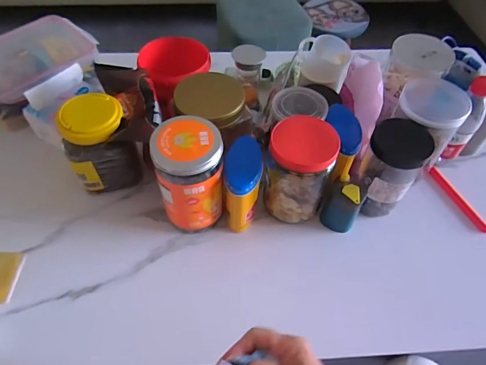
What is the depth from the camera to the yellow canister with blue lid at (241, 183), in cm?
55.2
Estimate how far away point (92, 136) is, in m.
0.545
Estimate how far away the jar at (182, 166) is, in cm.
53.6
